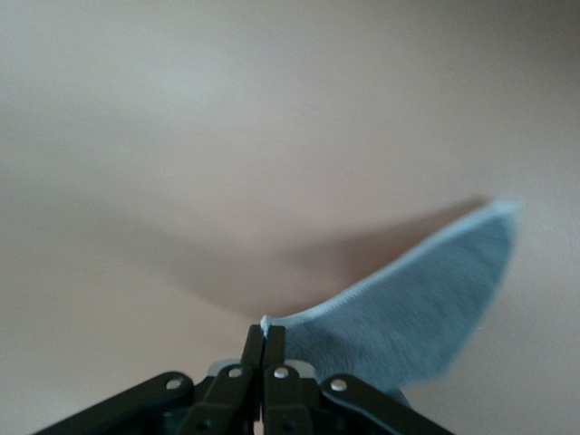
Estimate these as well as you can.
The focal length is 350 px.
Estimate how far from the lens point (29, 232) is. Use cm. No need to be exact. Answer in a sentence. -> Point (29, 232) is at a depth of 31 cm.
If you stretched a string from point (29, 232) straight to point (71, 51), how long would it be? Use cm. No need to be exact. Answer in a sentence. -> Point (29, 232) and point (71, 51) sit about 16 cm from each other.
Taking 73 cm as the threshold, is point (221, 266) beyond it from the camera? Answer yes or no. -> no
